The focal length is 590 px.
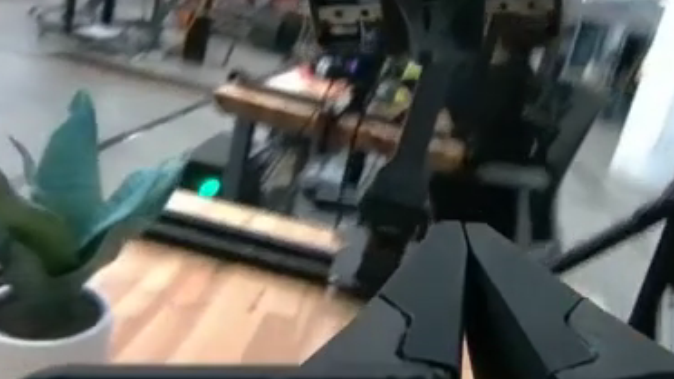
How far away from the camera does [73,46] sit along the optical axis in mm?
5563

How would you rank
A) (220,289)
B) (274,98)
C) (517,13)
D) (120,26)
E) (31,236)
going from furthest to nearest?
(120,26)
(274,98)
(220,289)
(31,236)
(517,13)

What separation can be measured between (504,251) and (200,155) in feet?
7.749

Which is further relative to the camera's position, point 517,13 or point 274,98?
point 274,98

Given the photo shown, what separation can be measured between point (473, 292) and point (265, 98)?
184.4cm

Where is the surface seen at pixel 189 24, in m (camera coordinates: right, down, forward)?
(-1.329, -1.513, 5.498)

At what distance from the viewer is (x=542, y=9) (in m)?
0.398

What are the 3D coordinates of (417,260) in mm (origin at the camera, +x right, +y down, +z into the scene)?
(12, 10, 86)

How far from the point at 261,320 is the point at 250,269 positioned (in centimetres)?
11.7

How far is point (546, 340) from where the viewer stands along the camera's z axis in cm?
6.3

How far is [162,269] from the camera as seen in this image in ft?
2.477

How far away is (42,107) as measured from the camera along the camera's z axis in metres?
4.027

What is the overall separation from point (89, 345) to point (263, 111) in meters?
1.389

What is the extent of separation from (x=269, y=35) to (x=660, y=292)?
4.957 meters

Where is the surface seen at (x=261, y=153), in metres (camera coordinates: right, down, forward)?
(-0.257, -0.131, 2.120)

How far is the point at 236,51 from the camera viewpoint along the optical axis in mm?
5432

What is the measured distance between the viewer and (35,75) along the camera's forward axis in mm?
4730

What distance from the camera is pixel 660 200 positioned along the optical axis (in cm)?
69.6

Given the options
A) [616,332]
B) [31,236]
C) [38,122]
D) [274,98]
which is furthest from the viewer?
[38,122]

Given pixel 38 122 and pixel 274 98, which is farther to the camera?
pixel 38 122

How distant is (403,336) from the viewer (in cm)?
6.5

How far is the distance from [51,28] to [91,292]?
231.05 inches

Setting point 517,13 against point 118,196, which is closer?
point 517,13
